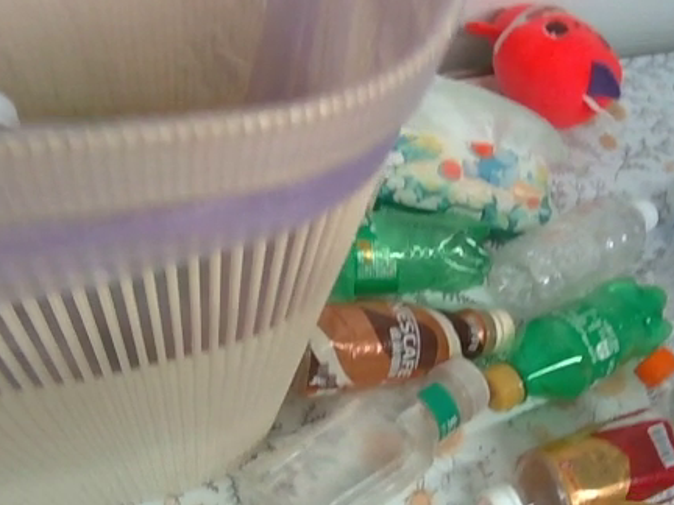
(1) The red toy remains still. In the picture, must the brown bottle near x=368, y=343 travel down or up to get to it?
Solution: up
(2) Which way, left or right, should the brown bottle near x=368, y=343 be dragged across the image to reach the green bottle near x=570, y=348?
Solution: right
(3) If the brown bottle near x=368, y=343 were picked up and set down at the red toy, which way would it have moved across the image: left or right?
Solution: right
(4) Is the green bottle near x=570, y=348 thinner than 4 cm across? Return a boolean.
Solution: false
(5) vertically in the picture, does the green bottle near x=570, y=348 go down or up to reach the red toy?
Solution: up
